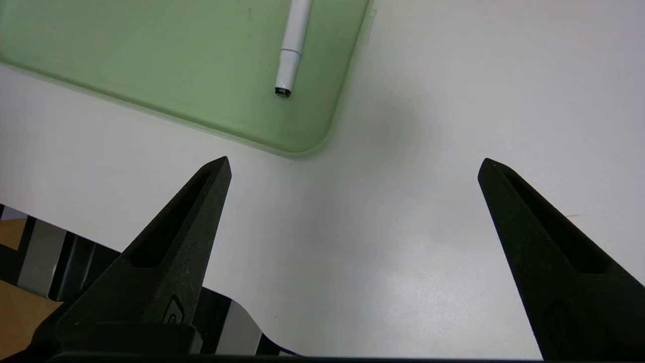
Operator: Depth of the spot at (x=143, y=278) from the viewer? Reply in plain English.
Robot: Looks like 6.9 centimetres.
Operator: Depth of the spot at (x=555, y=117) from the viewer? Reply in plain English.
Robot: Looks like 25.4 centimetres.
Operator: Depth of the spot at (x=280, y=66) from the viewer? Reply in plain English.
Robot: Looks like 27.6 centimetres.
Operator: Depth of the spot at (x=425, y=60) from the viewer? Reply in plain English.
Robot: Looks like 27.1 centimetres.
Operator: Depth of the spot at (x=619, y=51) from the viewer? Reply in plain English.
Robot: Looks like 24.7 centimetres.
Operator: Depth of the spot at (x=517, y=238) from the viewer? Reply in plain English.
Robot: Looks like 9.3 centimetres.
